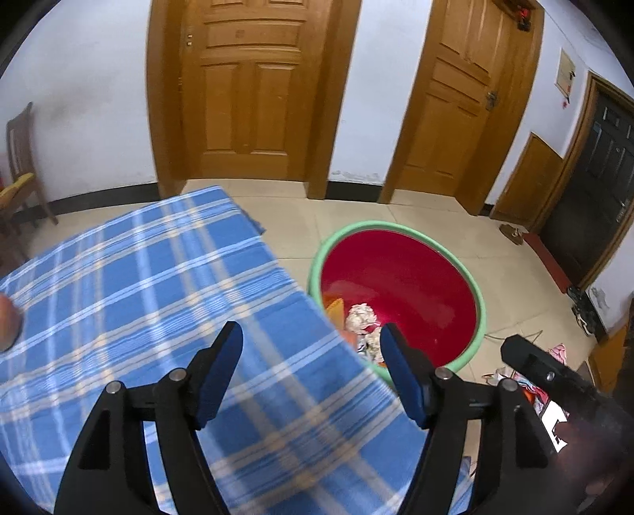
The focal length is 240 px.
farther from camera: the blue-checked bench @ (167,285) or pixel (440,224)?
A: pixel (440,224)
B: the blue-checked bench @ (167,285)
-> A
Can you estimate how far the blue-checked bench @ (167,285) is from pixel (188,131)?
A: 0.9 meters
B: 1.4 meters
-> B
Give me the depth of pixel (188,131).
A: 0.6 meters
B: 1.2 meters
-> B
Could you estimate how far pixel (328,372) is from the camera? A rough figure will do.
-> 0.2 meters
